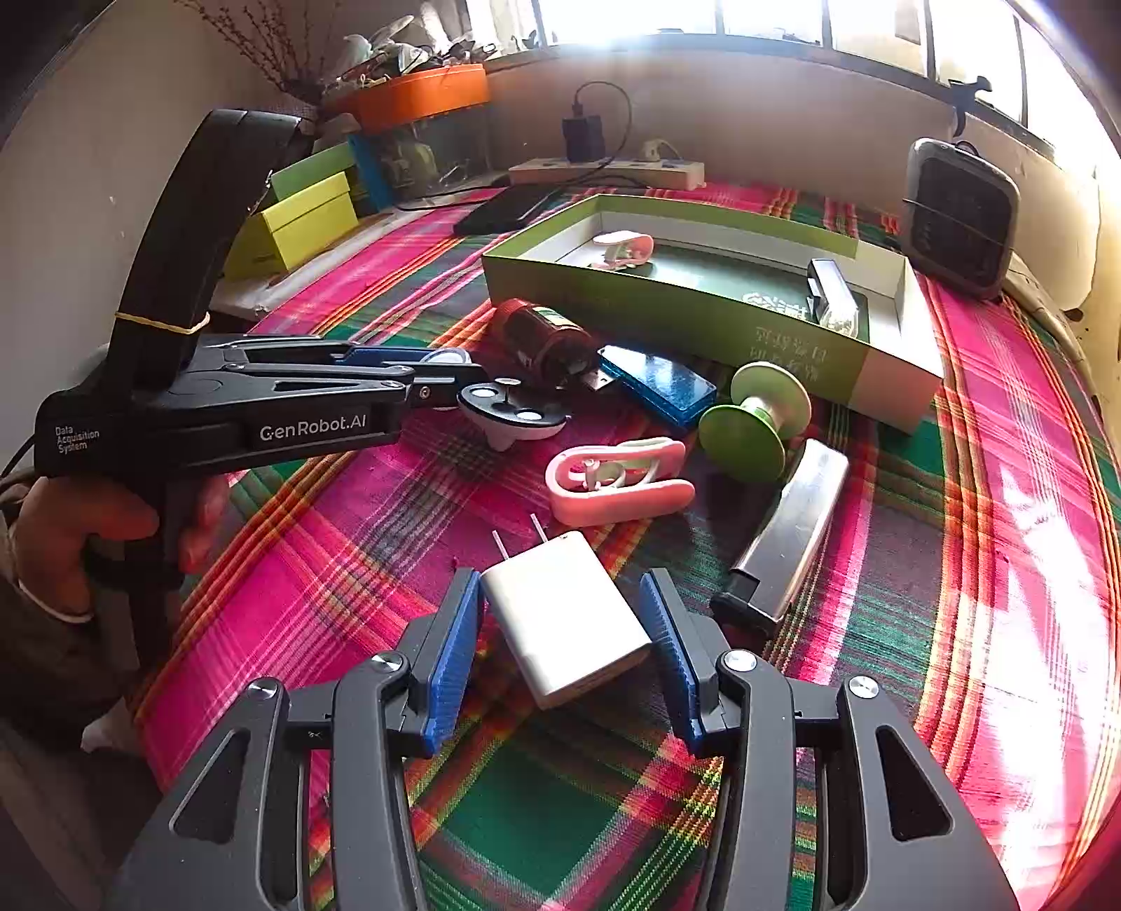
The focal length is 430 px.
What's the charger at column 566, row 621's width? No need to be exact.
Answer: approx. 31mm
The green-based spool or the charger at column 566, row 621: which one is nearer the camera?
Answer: the charger
